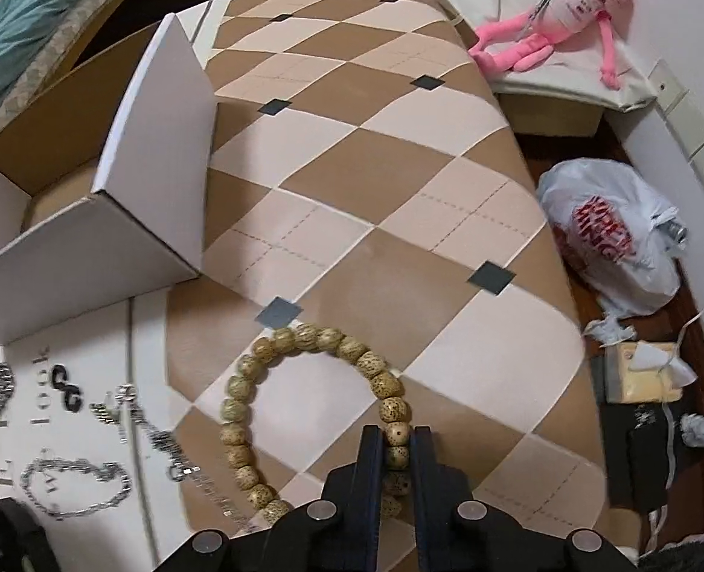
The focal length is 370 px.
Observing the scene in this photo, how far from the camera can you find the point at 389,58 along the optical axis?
19.5 centimetres

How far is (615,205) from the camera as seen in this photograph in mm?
429

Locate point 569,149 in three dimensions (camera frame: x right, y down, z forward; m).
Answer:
(0.434, -0.302, 0.643)

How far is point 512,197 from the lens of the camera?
0.492ft

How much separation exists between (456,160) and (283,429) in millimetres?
136

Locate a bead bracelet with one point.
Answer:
(301,408)

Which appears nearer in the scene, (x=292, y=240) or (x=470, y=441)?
(x=470, y=441)

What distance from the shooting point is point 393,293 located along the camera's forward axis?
141 mm

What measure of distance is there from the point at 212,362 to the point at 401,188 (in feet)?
0.349

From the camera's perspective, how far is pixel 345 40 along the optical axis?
8.18 inches

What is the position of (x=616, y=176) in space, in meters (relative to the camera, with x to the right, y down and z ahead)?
(0.430, -0.204, 0.493)

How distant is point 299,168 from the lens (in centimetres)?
16.9

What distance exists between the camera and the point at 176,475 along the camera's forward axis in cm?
12.7

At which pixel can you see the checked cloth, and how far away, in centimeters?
[374,185], 16.0 centimeters

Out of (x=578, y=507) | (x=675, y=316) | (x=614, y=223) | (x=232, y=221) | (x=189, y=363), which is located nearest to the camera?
(x=578, y=507)

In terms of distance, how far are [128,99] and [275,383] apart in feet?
0.401

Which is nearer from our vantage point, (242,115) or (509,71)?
(242,115)

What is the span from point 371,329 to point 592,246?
472mm

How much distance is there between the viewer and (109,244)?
0.380ft
